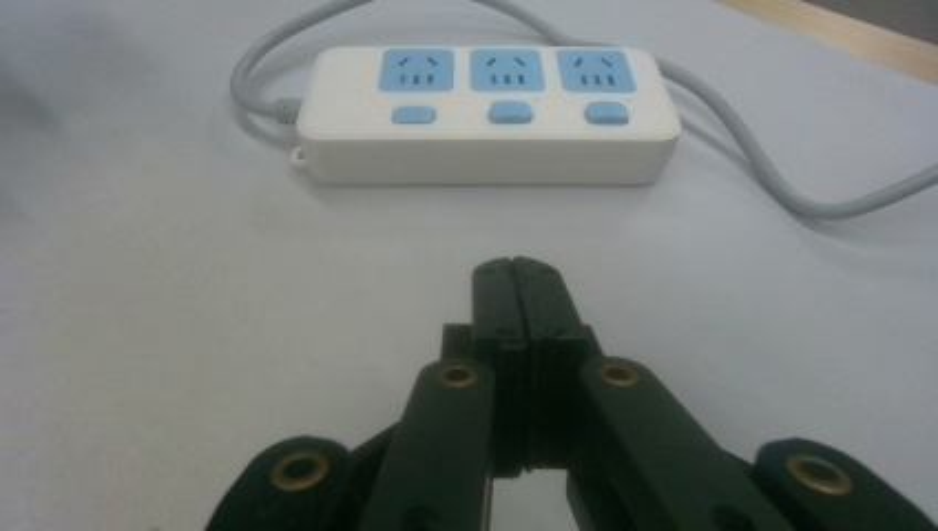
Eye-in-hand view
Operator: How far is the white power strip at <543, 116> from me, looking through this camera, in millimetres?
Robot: The depth is 210 millimetres.
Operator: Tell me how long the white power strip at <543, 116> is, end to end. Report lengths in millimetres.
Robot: About 165 millimetres.
